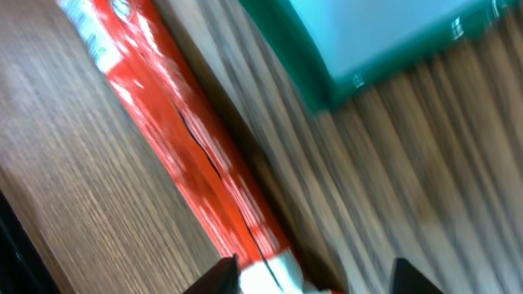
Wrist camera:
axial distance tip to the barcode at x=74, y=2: 65 millimeters.
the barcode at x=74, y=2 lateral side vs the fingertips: Left.
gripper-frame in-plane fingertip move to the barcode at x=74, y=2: Left 88 millimeters and up 67 millimeters.
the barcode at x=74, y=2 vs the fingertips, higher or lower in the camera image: Higher.
